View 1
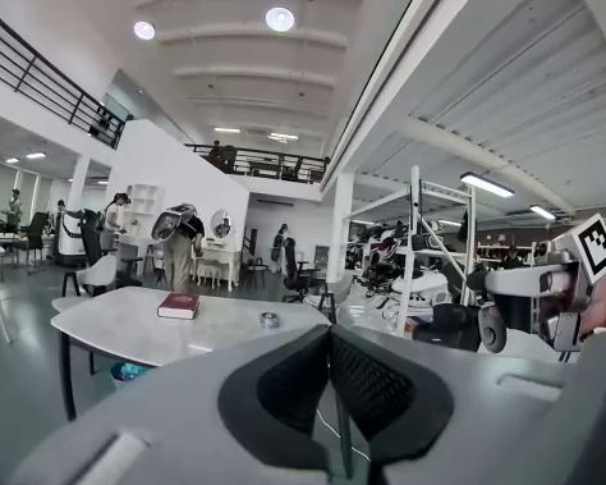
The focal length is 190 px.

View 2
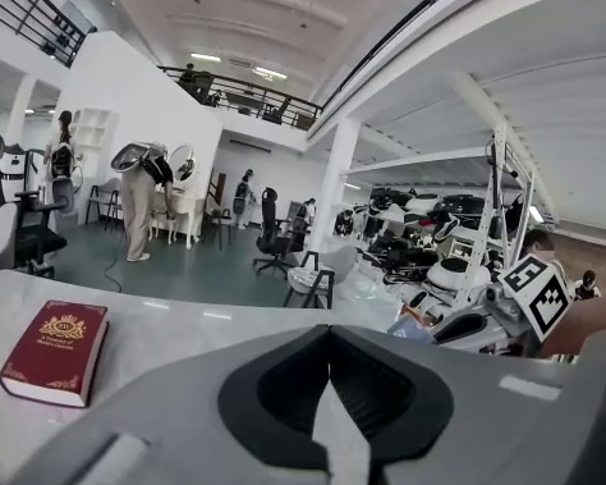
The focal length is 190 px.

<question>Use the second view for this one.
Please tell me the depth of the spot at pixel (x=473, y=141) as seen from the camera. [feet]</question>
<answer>It's 6.7 feet away.</answer>
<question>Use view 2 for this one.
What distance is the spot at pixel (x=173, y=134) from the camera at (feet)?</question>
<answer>Depth: 9.1 feet.</answer>
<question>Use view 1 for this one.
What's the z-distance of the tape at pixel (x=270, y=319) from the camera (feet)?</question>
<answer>2.8 feet or so.</answer>
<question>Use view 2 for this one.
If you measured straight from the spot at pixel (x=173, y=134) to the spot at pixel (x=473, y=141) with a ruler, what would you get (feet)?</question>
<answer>Somewhere around 16.1 feet.</answer>
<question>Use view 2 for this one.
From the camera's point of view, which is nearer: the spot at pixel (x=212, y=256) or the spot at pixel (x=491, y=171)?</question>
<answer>Should be the spot at pixel (x=491, y=171).</answer>
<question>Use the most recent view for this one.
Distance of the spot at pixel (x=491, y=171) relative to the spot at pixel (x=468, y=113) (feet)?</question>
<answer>Around 6.1 feet, point to point.</answer>
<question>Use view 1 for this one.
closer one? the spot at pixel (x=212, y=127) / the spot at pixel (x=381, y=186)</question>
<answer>Going with the spot at pixel (x=381, y=186).</answer>
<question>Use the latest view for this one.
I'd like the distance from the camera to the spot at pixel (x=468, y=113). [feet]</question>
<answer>Maybe 5.0 feet.</answer>
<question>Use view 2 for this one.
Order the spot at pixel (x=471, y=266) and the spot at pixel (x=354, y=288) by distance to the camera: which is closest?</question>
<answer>I'd say the spot at pixel (x=471, y=266).</answer>
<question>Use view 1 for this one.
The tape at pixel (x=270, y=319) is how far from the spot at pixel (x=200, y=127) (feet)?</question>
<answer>33.1 feet</answer>
